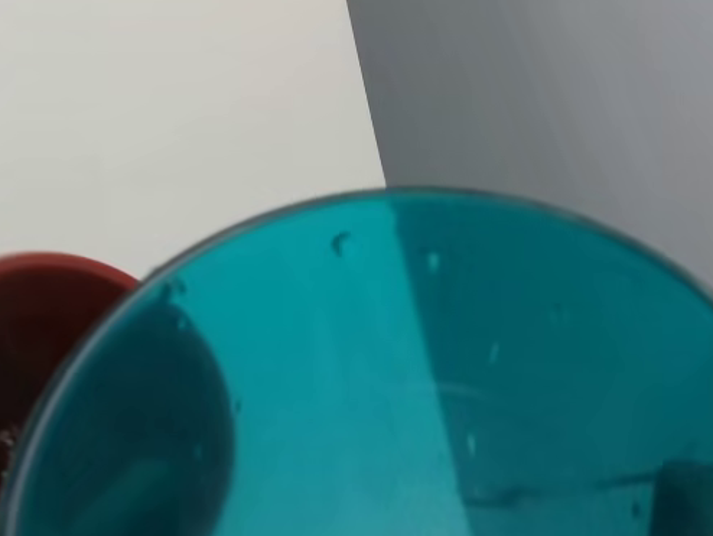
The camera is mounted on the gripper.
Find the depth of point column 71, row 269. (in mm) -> 221 mm.
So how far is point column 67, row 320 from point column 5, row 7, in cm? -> 12.9 cm.
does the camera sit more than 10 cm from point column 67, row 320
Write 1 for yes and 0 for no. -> 1
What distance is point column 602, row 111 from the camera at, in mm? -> 460 mm.
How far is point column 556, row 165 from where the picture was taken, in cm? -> 47.4 cm.
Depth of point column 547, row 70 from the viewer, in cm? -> 46.4 cm.
